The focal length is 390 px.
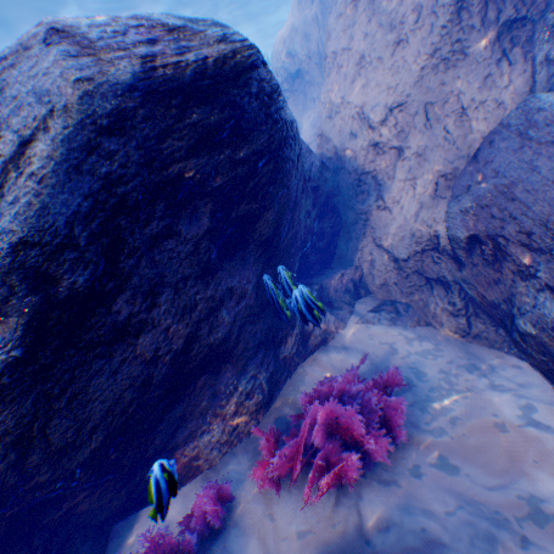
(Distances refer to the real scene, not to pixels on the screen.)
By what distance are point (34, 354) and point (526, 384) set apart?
4.92 meters

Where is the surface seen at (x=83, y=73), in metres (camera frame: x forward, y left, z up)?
(2.54, 1.28, 1.35)

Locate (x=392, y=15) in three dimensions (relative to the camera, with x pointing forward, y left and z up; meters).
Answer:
(5.48, -1.72, 3.88)

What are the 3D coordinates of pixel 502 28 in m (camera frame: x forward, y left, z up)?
(4.78, -2.93, 3.23)

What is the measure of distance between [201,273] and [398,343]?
2908 mm

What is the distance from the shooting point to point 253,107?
3348mm

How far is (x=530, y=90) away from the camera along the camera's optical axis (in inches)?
185

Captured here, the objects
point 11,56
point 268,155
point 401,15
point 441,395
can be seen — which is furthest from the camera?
point 401,15

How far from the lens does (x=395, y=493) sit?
134 inches

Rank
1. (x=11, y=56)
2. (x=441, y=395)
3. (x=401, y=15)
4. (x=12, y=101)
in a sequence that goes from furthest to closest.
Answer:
(x=401, y=15)
(x=441, y=395)
(x=11, y=56)
(x=12, y=101)

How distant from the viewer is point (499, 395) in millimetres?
4423

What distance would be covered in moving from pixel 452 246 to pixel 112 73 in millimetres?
4060

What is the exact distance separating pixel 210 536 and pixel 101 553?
4.27 ft

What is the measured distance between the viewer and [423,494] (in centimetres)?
337

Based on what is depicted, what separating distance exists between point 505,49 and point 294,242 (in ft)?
12.3

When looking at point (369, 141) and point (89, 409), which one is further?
point (369, 141)

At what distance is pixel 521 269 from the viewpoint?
12.2 feet

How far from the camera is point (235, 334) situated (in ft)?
13.5

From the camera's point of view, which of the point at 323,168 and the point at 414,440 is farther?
the point at 323,168

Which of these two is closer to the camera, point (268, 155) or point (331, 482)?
point (331, 482)

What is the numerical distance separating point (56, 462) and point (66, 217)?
1.89 meters

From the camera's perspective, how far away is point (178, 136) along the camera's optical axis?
309 centimetres

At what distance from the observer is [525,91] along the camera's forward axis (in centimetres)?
470
